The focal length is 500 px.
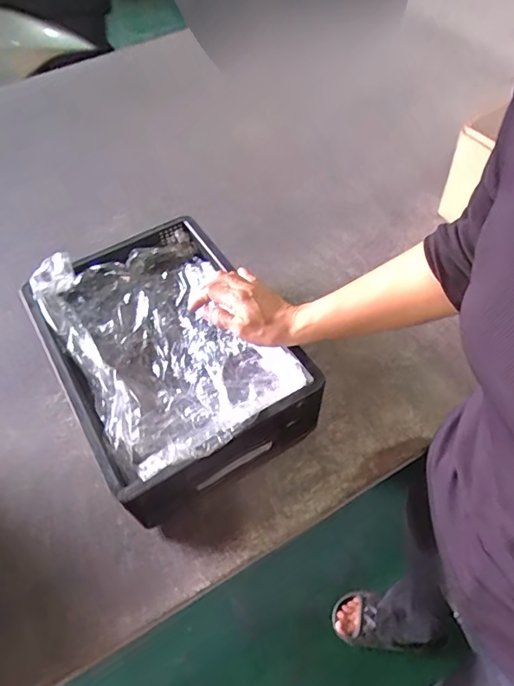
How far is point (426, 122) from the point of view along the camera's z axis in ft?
3.26

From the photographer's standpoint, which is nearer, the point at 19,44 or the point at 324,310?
the point at 324,310

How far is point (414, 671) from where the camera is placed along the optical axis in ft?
3.64

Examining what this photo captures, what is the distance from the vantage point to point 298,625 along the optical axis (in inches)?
46.70

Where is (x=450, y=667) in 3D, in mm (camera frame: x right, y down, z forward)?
(424, 710, 1096)

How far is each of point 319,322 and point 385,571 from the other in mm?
962

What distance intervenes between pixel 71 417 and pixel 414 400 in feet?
1.48

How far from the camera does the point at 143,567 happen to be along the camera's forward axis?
1.786 ft

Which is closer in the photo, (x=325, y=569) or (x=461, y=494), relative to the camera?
(x=461, y=494)

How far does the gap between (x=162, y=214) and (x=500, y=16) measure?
896 millimetres

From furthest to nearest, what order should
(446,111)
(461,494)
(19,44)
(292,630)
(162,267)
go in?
(19,44) → (292,630) → (446,111) → (162,267) → (461,494)

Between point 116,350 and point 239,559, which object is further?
point 116,350

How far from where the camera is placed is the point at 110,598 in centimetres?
53.1

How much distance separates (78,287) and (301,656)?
1.00m

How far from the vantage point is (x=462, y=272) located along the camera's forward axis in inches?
16.87

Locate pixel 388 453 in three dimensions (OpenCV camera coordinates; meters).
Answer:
(0.161, 0.135, 0.611)

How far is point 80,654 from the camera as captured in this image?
0.50 m

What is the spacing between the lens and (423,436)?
619 millimetres

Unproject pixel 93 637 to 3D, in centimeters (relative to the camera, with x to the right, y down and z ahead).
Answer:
(-16.8, 30.1, 51.1)

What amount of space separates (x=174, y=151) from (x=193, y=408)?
47.78 inches

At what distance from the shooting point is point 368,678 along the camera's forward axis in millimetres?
1115

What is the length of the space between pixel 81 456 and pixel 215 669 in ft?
2.58

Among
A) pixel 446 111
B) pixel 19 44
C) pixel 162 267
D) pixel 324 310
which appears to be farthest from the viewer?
pixel 19 44
